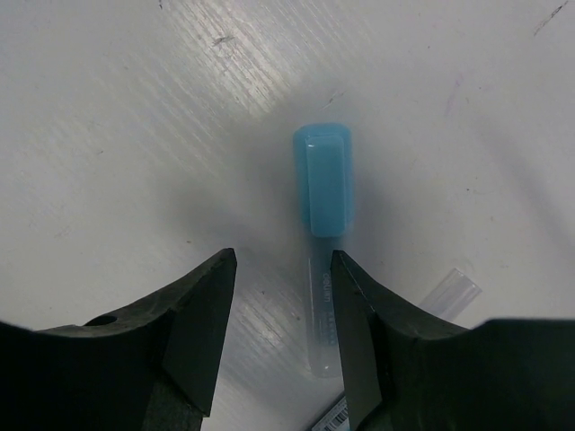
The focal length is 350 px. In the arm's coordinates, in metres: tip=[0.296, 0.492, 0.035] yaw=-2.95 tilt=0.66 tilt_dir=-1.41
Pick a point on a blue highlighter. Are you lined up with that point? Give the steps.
Blue highlighter: pixel (322, 145)
Where the gripper would land if lowered straight down: (282, 248)
Error right in the image ≈ 0.016 m
Error up in the image ≈ 0.047 m
Image right, in the arm's axes = (cos(yaw), sin(yaw)) = (cos(-2.95), sin(-2.95)) = (-0.982, -0.190)
Image up, in the arm's axes = (-sin(yaw), cos(yaw)) = (0.190, -0.982)
Move = error right × image right + error up × image up = 0.016 × (-0.982, -0.190) + 0.047 × (0.190, -0.982) = (-0.007, -0.049) m
Target = tip + move = (0.296, 0.492) + (-0.007, -0.049) = (0.289, 0.443) m
Distance to move = √((-0.007)² + (-0.049)²) = 0.049 m
Lined up (within 0.02 m)? 0.049 ≥ 0.02, so no
